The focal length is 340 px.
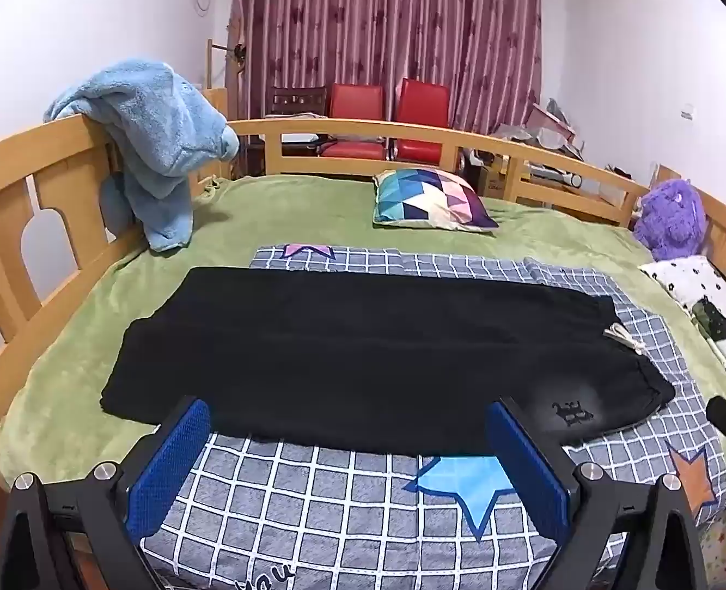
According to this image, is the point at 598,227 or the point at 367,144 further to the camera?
the point at 367,144

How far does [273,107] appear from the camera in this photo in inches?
85.71

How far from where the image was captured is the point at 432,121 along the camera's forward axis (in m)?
2.100

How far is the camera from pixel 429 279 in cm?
67.5

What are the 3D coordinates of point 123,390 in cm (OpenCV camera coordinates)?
(-33.3, 13.1, 36.8)

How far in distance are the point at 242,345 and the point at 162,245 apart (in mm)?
446

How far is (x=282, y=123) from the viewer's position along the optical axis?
1103 millimetres

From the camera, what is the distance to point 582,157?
1889mm

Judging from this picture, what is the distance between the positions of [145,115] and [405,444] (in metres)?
0.757

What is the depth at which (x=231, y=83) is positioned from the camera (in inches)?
83.94

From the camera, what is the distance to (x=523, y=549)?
0.847 feet

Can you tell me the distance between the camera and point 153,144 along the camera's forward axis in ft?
1.847

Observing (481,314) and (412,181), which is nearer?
(481,314)

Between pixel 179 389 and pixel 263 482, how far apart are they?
17.7cm

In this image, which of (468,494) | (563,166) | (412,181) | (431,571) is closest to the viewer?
(431,571)

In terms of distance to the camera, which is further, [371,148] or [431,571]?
[371,148]

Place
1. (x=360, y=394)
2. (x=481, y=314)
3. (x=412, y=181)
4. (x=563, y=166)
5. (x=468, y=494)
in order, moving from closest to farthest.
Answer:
(x=468, y=494) < (x=360, y=394) < (x=481, y=314) < (x=412, y=181) < (x=563, y=166)

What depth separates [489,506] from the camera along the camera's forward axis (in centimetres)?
30.8

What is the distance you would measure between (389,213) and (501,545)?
82.2 centimetres

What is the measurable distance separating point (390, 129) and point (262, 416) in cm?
106.5

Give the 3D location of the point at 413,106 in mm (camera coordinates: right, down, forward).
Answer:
(357, -1303, 2050)

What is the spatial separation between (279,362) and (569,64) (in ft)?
9.726

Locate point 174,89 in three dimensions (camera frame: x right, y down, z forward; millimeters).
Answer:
(-423, -477, 572)
